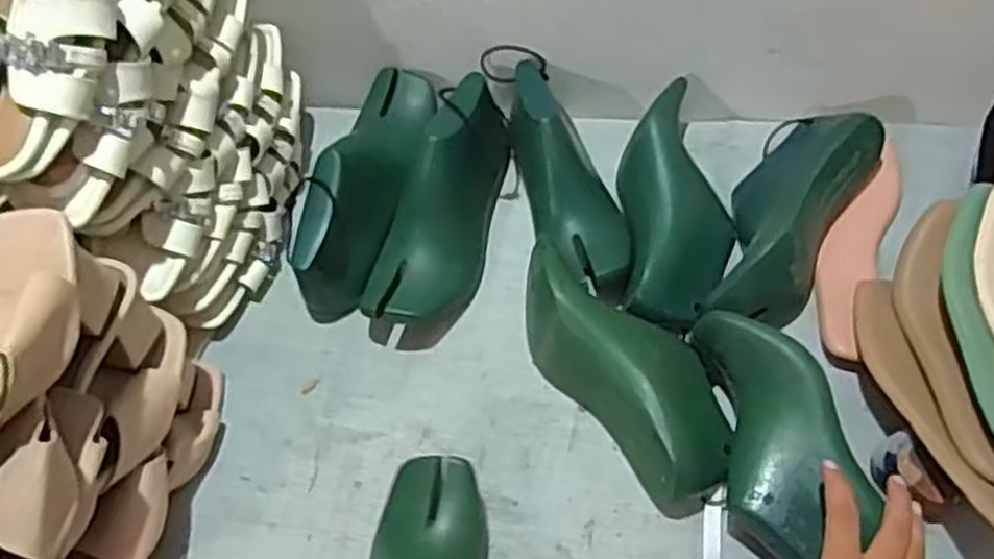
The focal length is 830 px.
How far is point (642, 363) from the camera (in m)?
0.61
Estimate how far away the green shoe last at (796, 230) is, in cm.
68.4
